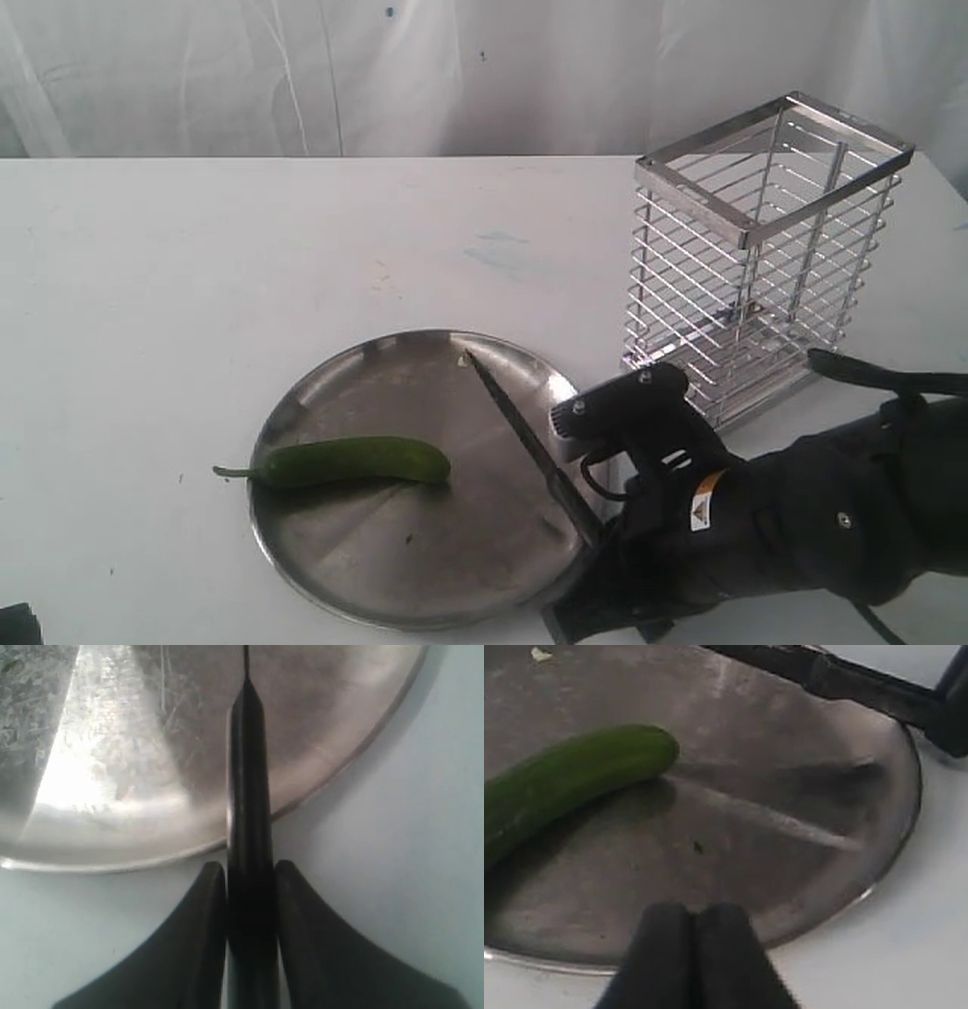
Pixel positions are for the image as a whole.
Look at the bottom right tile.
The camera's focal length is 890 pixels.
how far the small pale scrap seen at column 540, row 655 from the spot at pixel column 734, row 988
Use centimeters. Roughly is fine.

They're about 38 cm apart.

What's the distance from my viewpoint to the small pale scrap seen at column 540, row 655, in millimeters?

447 mm.

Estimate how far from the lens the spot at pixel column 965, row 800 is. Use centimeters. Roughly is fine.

40 cm or so.

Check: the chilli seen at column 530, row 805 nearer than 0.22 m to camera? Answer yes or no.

no

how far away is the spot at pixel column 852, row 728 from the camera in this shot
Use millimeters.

Maybe 417 mm.

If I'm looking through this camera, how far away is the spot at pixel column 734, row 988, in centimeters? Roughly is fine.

The camera is 9 cm from the spot at pixel column 734, row 988.

